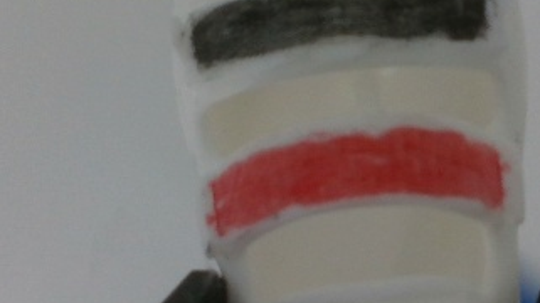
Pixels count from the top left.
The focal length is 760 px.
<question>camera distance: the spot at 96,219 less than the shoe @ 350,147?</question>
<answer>no</answer>
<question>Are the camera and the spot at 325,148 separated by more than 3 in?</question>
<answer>yes</answer>
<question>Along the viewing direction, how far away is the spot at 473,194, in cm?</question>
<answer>about 9.4 cm</answer>
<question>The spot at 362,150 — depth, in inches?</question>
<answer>about 3.6 in</answer>
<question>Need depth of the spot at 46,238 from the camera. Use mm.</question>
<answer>about 226 mm</answer>
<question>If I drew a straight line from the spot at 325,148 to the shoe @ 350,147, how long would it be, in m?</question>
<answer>about 0.003 m</answer>
